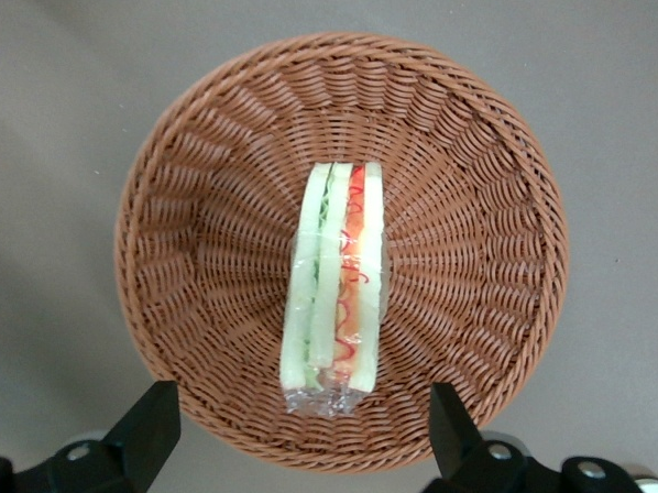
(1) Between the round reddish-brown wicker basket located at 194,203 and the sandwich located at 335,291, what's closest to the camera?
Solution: The sandwich.
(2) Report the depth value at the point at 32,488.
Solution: 9.9 cm.
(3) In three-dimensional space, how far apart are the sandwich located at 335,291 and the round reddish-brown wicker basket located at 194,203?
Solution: 14.0 cm.
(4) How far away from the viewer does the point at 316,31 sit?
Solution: 30.3 cm.
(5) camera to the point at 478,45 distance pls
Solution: 30.0 cm.
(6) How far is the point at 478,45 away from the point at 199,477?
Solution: 41.1 cm.
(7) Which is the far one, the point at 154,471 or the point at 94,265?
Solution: The point at 94,265.
